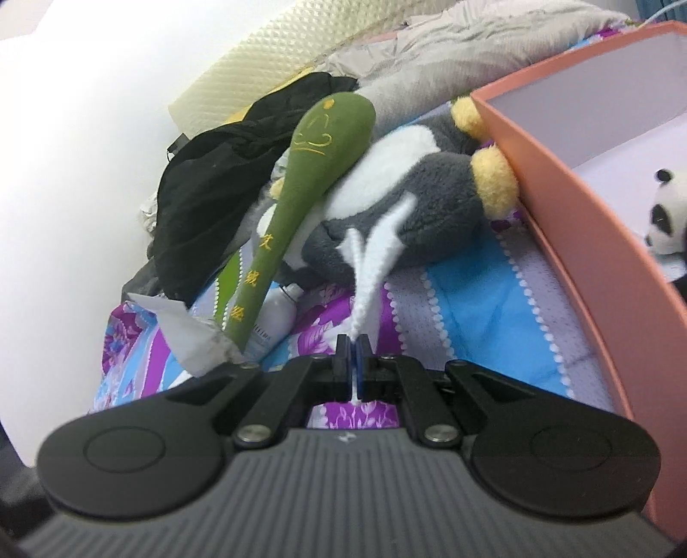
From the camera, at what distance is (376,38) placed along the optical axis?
3.165 ft

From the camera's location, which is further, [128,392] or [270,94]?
[270,94]

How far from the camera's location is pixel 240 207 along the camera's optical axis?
1.828ft

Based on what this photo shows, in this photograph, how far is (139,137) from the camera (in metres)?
1.635

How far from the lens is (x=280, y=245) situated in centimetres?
31.0

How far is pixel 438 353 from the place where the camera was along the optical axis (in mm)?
239

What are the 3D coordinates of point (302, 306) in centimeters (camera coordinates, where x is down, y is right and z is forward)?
(4.7, -5.3, 36.6)

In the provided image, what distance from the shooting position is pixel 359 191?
10.96 inches

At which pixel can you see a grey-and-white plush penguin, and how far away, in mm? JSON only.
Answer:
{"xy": [429, 198], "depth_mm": 233}

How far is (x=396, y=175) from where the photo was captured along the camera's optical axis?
0.258 m

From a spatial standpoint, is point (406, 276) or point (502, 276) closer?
point (502, 276)

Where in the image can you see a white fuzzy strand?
(365, 279)

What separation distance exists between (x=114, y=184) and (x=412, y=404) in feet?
6.835

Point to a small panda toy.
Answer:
(665, 215)

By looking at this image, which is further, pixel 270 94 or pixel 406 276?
pixel 270 94

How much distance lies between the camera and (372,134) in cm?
29.9

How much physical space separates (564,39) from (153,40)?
6.970ft

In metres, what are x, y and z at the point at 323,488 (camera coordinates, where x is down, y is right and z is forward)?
(0.036, -0.004, 0.042)

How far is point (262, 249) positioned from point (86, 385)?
4.770ft

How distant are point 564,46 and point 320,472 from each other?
697 millimetres
